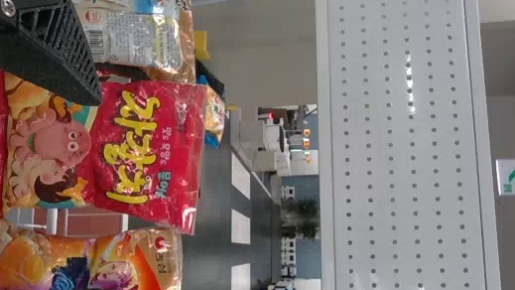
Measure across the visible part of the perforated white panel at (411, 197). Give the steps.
Actual size ≈ 19.2 cm
Edge pixels: (320, 200), (493, 196)
Size in pixels = sqrt((493 - 320)^2 + (200 - 196)^2) = 173 px
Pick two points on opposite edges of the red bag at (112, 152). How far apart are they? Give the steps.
Actual size ≈ 20.4 cm
Edge pixels: (7, 143), (199, 160)
Size in pixels = sqrt((199 - 7)^2 + (160 - 143)^2) = 193 px
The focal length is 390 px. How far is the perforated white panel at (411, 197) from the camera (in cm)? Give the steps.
Depth = focal length * actual size / size in pixels = 390 * 19.2 / 173 = 43.3 cm
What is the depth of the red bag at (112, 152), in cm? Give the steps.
Depth = focal length * actual size / size in pixels = 390 * 20.4 / 193 = 41.2 cm
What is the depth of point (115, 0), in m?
0.450
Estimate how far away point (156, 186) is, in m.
0.433
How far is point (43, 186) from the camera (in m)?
0.408
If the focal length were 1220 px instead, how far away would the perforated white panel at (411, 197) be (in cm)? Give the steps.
Depth = focal length * actual size / size in pixels = 1220 * 19.2 / 173 = 135.4 cm
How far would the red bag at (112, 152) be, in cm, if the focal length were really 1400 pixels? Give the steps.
Depth = focal length * actual size / size in pixels = 1400 * 20.4 / 193 = 148.0 cm
